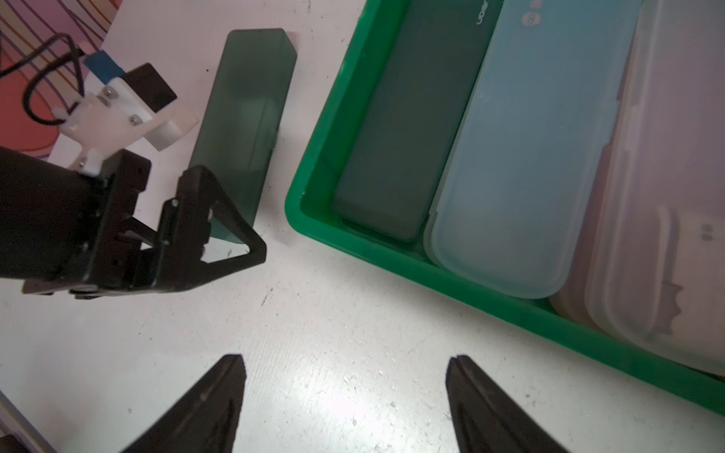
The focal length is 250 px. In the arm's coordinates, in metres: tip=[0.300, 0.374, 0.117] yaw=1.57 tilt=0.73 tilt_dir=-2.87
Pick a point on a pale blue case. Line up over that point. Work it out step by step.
Pale blue case: pixel (521, 157)
Where the gripper would land: (387, 330)
Error right in the image ≈ 0.095 m
Error up in the image ≈ 0.108 m
Image right, in the arm's axes = (cos(yaw), sin(yaw)) = (cos(1.57), sin(1.57)) = (0.001, 1.000)
Image up, in the arm's axes = (-sin(yaw), cos(yaw)) = (-1.000, 0.001)
Move = error right × image right + error up × image up = 0.095 × (0.001, 1.000) + 0.108 × (-1.000, 0.001) = (-0.108, 0.095) m
Goal = tip + move = (0.300, 0.374) + (-0.108, 0.095) = (0.192, 0.469) m
Distance to move = √((-0.108)² + 0.095²) = 0.144 m
Already lined up (within 0.02 m)? 0.144 ≥ 0.02, so no
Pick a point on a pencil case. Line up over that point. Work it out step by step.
Pencil case: pixel (242, 117)
Where the gripper would land: (387, 330)
Error right in the image ≈ -0.130 m
Error up in the image ≈ 0.178 m
Image right, in the arm's axes = (cos(yaw), sin(yaw)) = (cos(1.57), sin(1.57)) = (0.001, 1.000)
Image up, in the arm's axes = (-sin(yaw), cos(yaw)) = (-1.000, 0.001)
Move = error right × image right + error up × image up = -0.130 × (0.001, 1.000) + 0.178 × (-1.000, 0.001) = (-0.178, -0.130) m
Goal = tip + move = (0.300, 0.374) + (-0.178, -0.130) = (0.122, 0.244) m
Distance to move = √((-0.178)² + (-0.130)²) = 0.220 m
Already lined up (within 0.02 m)? 0.220 ≥ 0.02, so no
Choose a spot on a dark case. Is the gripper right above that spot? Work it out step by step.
Dark case: pixel (404, 130)
Where the gripper would land: (387, 330)
Error right in the image ≈ 0.021 m
Error up in the image ≈ 0.138 m
Image right, in the arm's axes = (cos(yaw), sin(yaw)) = (cos(1.57), sin(1.57)) = (0.001, 1.000)
Image up, in the arm's axes = (-sin(yaw), cos(yaw)) = (-1.000, 0.001)
Move = error right × image right + error up × image up = 0.021 × (0.001, 1.000) + 0.138 × (-1.000, 0.001) = (-0.138, 0.021) m
Goal = tip + move = (0.300, 0.374) + (-0.138, 0.021) = (0.162, 0.395) m
Distance to move = √((-0.138)² + 0.021²) = 0.140 m
Lined up (within 0.02 m)? 0.140 ≥ 0.02, so no
